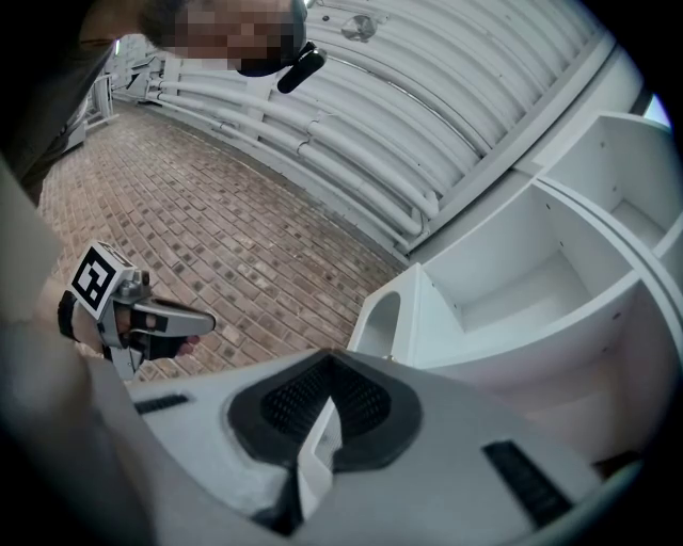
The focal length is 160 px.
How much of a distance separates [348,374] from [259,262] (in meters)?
0.707

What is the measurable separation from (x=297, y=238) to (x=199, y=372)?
74.4cm

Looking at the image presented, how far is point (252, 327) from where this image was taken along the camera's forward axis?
546mm

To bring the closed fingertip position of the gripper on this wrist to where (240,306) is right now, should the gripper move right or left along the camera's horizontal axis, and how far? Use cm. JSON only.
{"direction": "left", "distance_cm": 36.1}

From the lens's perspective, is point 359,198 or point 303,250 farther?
point 359,198

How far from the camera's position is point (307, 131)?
2.690ft

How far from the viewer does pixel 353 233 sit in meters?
1.127

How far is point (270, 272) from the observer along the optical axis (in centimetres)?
69.1

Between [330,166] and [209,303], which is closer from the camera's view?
[209,303]

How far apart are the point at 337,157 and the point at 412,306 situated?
3.648 ft

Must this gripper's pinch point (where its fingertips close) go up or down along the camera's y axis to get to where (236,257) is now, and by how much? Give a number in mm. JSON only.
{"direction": "up", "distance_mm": 115}

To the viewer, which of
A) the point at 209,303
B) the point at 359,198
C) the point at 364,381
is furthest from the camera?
the point at 359,198

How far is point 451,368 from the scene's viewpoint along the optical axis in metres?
0.218

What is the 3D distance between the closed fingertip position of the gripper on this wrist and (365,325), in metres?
0.496

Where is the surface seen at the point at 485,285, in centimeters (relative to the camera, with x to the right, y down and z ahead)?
(48.2, 4.4, 41.3)

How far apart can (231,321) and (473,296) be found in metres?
0.870

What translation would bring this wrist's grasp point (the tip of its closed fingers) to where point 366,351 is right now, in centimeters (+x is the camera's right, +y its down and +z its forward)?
(11.6, 23.6, 43.5)

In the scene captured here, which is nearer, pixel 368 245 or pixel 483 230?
pixel 483 230

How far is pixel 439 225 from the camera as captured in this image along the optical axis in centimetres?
109.3

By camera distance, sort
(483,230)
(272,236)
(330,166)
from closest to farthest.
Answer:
(483,230) → (272,236) → (330,166)

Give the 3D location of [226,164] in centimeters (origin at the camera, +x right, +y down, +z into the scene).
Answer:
(-78.3, -76.5, 89.6)

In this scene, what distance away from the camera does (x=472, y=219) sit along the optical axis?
0.855 m

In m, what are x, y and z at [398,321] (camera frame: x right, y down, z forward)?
(0.162, 0.130, 0.395)

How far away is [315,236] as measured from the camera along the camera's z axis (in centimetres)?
93.3

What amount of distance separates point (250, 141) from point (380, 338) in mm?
1542

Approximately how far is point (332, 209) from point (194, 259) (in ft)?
3.056

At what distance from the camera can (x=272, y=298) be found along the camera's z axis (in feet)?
2.100
